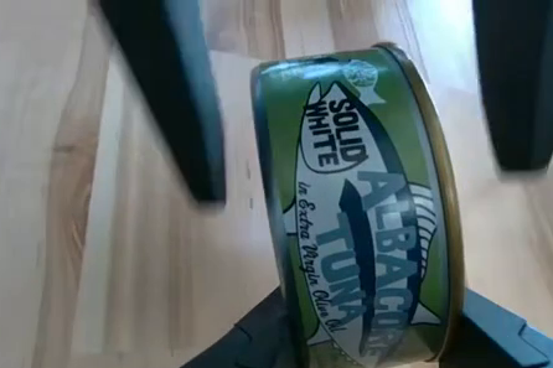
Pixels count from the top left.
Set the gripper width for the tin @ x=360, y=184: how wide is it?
3.4 cm
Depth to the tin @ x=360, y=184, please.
7.2 cm
